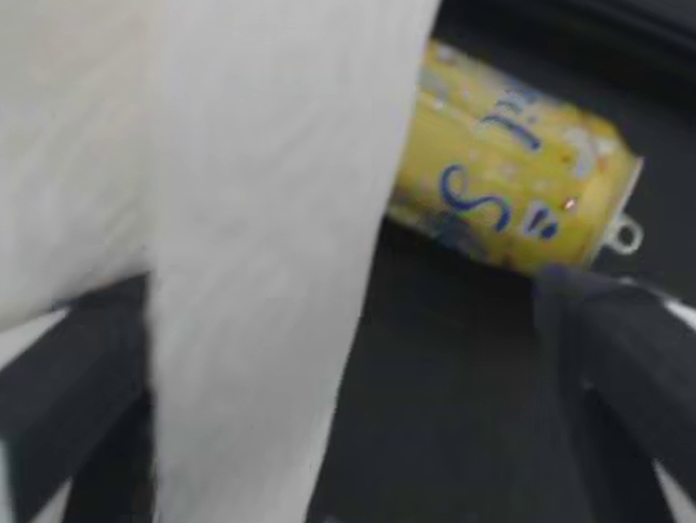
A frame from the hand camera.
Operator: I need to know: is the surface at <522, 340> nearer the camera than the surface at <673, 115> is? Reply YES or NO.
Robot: YES
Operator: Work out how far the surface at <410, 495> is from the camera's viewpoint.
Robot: 35 centimetres
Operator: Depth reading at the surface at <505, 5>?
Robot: 54 centimetres
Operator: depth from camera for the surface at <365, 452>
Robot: 36 centimetres
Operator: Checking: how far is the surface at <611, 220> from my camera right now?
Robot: 38 centimetres
